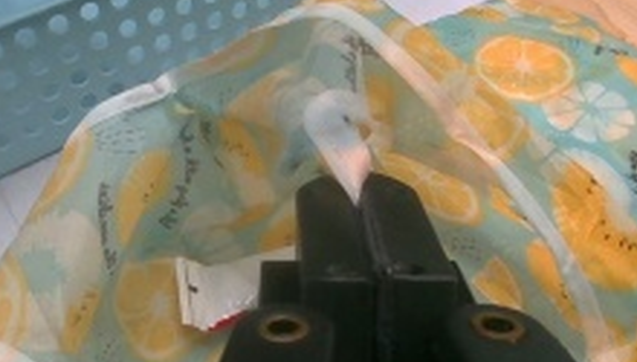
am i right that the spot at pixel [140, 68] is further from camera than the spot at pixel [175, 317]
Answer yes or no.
Yes.

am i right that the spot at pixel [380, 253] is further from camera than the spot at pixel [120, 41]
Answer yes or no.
No.

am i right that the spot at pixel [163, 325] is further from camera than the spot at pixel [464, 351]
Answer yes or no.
Yes.

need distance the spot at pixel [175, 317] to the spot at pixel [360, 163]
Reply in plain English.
Looks like 12.9 cm.

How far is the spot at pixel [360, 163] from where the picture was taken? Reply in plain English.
The depth is 13.7 cm.

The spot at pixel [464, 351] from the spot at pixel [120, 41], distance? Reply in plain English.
Roughly 26.1 cm.

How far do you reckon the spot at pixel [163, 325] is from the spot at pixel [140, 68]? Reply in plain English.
Approximately 13.8 cm.

